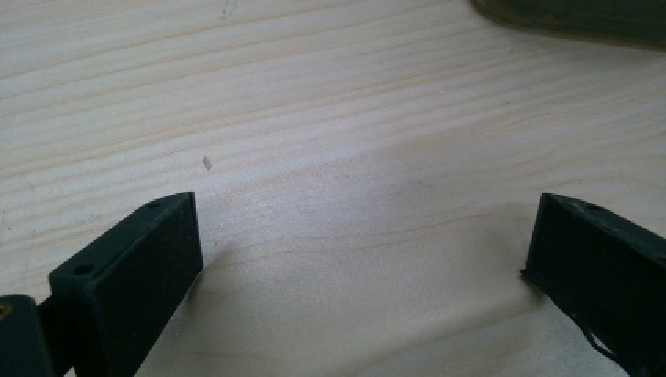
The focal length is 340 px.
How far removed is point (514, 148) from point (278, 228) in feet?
0.273

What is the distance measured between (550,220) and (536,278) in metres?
0.021

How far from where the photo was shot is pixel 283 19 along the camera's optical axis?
0.488ft

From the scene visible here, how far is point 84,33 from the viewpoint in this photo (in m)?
0.149

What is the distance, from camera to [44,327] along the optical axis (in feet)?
0.174

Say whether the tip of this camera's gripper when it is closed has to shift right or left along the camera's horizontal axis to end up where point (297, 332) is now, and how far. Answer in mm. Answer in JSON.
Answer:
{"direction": "left", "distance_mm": 19}

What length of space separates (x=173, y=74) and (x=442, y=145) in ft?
0.353

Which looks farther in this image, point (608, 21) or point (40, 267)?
point (608, 21)

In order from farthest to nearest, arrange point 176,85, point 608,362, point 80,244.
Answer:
point 176,85 → point 80,244 → point 608,362

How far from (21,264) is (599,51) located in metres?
0.218

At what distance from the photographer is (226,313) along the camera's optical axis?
0.310 feet

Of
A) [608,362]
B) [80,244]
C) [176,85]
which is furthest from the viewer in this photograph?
[176,85]

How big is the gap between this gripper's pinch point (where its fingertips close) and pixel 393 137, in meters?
0.028

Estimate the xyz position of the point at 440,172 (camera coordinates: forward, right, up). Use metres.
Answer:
(0.113, 0.035, 0.006)

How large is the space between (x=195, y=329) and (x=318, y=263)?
0.038 metres

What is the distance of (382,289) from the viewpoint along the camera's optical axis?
9.6cm

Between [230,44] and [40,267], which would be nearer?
[40,267]

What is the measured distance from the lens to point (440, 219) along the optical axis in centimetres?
10.5

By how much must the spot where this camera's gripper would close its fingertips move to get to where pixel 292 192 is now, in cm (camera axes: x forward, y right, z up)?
(-0.3, -2.3, 0.6)

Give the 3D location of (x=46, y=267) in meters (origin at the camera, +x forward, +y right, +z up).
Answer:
(0.102, -0.087, -0.024)

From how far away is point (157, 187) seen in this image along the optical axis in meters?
0.113

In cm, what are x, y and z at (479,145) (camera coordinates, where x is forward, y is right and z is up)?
(11.7, 5.0, 1.5)

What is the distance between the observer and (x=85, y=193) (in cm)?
11.3

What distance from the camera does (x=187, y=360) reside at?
3.51 inches

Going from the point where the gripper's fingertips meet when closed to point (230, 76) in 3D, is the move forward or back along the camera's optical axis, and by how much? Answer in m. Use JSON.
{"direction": "forward", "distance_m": 0.021}

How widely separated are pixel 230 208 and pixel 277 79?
5.6 cm

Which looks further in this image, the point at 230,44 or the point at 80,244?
the point at 230,44
